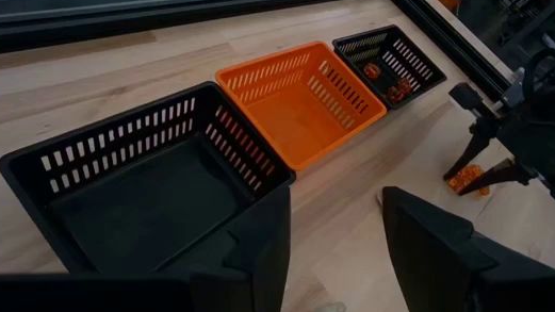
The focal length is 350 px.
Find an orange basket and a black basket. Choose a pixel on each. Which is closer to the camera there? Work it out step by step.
Orange basket: at (310, 105), depth: about 41.1 cm
Black basket: at (130, 185), depth: about 27.0 cm
Compare the depths: 27.0 < 41.1
Answer: black basket
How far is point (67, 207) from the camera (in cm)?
24.2
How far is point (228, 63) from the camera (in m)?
0.39
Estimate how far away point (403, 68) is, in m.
0.52
